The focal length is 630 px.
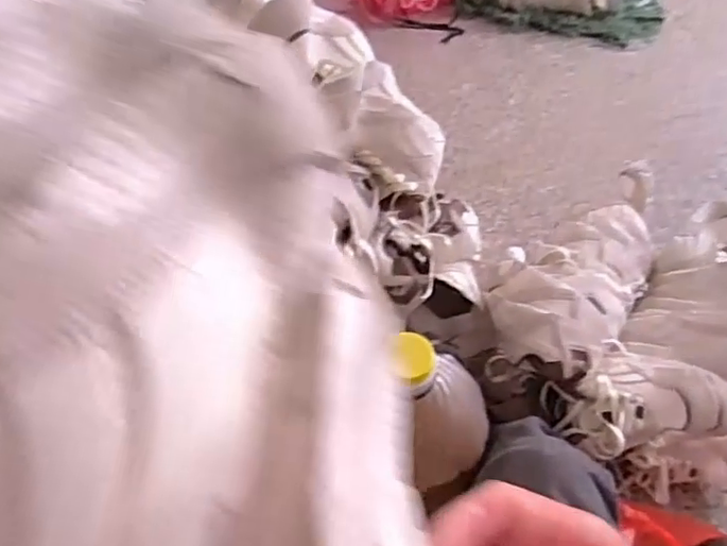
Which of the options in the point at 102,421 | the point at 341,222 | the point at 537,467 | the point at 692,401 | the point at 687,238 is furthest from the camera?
the point at 687,238

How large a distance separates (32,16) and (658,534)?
0.760 meters

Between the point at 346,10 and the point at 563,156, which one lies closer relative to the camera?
the point at 563,156

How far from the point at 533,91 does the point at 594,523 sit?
4.867 feet

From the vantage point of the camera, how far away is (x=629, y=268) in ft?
2.810

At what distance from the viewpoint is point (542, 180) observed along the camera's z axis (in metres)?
1.360

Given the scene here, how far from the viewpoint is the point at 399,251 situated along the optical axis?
74.3cm

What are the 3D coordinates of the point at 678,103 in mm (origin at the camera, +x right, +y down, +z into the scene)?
(762, -408, 1490)

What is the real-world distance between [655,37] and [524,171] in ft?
2.105

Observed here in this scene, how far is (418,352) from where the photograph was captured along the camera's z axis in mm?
620

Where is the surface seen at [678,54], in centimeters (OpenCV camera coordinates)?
(82.2, -56.7, 161.4)

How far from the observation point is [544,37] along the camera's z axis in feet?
5.578

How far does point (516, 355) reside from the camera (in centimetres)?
76.1

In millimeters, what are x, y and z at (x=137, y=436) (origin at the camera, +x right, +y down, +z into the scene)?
(-41, 30, 118)

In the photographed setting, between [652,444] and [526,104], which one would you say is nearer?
[652,444]

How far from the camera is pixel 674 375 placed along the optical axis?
28.66 inches

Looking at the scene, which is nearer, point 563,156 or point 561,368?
point 561,368

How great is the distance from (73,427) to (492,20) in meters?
1.804

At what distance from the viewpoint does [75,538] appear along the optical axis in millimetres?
110

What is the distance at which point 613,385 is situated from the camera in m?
0.767

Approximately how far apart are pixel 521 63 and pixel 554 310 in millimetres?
1062

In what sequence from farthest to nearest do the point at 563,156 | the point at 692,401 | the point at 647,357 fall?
the point at 563,156 > the point at 647,357 > the point at 692,401

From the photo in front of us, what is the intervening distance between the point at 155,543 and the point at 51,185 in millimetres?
70
